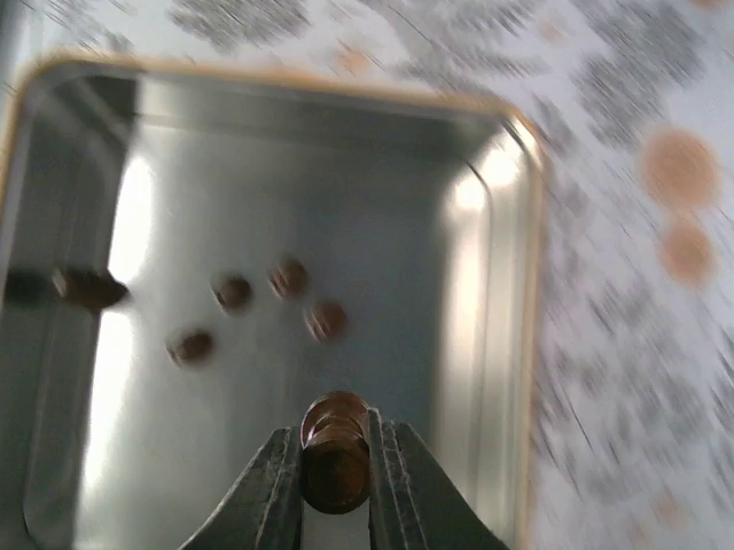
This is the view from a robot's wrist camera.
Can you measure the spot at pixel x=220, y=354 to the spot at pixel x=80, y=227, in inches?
around 3.1 in
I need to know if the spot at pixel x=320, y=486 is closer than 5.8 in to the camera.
yes
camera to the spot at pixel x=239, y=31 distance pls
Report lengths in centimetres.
around 22.6 cm
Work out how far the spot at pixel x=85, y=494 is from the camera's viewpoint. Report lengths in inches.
around 7.4 in
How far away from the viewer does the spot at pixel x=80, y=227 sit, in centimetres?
around 19.9 cm
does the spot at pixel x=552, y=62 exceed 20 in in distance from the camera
no
